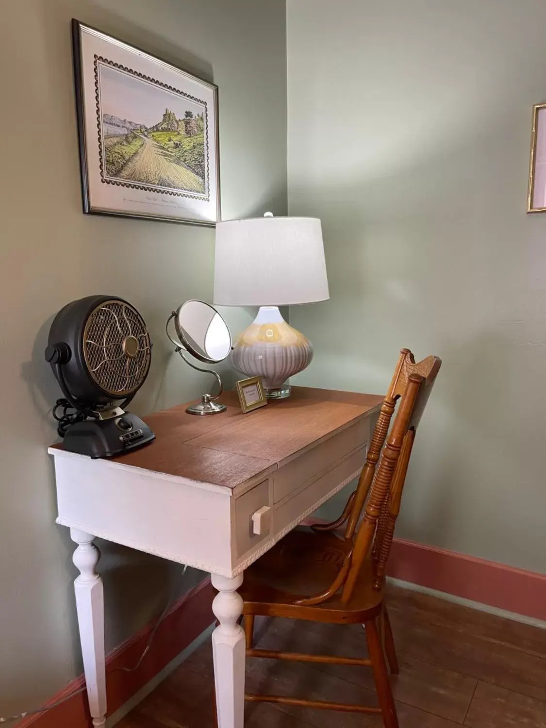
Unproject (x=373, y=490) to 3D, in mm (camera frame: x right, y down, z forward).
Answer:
(219, 276, 1159)

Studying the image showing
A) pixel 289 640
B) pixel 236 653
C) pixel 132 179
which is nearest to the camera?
pixel 236 653

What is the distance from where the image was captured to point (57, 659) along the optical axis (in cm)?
130

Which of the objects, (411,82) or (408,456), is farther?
(411,82)

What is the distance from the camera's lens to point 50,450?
4.02 feet

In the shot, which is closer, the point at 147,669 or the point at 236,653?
the point at 236,653

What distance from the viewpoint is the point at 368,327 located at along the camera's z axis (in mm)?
2059

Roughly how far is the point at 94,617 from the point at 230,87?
1627mm

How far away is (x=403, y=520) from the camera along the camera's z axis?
2.06 m

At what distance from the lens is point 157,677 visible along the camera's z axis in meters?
1.59

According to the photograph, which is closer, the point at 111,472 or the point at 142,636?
the point at 111,472

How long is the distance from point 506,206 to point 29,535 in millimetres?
1685

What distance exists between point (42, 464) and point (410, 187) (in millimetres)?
1497

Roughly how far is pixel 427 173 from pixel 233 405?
1.06 metres

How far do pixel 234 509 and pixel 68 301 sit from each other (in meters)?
0.66

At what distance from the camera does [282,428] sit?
4.45 ft

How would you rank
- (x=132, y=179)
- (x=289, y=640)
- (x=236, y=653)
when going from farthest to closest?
(x=289, y=640) > (x=132, y=179) > (x=236, y=653)

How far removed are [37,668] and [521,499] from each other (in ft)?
5.08

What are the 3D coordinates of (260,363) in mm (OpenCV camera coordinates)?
(-36, -2, 1587)

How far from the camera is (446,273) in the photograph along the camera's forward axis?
187 centimetres

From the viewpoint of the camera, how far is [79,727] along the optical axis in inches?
53.4

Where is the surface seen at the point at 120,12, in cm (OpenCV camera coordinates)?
(-39, -89, 135)

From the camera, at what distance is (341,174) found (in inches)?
80.2
